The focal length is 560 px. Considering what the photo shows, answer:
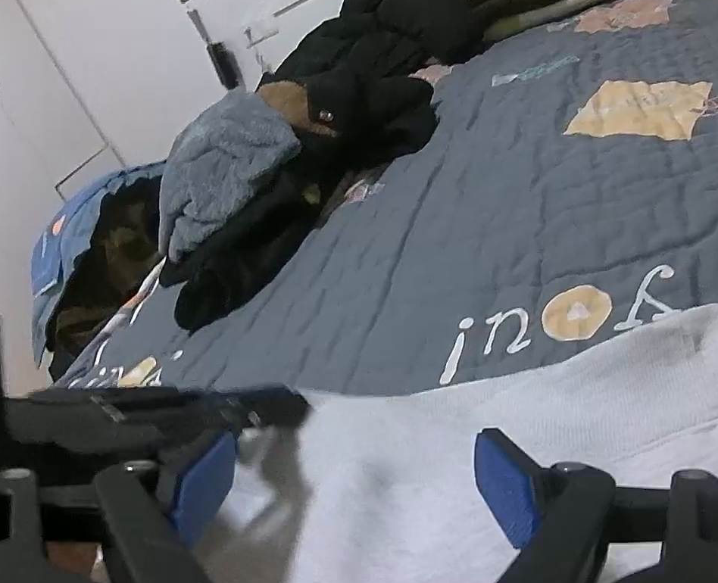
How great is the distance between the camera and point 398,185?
0.799 meters

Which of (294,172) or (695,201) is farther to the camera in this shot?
(294,172)

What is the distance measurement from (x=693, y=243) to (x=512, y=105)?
516 mm

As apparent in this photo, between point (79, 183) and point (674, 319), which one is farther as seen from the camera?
point (79, 183)

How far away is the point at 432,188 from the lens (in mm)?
741

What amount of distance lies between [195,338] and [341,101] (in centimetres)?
41.8

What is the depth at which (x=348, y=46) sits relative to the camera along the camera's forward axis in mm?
1370

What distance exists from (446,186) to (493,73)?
1.475 feet

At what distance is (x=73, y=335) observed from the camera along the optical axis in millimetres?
1163

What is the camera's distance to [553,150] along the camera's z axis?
2.210 feet

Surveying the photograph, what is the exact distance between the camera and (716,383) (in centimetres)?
21.3

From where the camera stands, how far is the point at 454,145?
2.732 feet

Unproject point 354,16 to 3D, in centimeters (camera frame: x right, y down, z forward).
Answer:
(-1.1, -74.5, 139.6)

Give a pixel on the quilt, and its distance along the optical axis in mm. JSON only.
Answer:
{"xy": [627, 193], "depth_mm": 522}

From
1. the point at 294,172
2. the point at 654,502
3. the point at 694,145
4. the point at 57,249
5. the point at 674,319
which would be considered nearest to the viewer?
the point at 654,502

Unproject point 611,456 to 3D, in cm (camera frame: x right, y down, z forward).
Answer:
(10.9, 7.1, 21.8)

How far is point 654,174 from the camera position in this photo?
1.716ft

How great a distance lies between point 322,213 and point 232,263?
0.175 meters
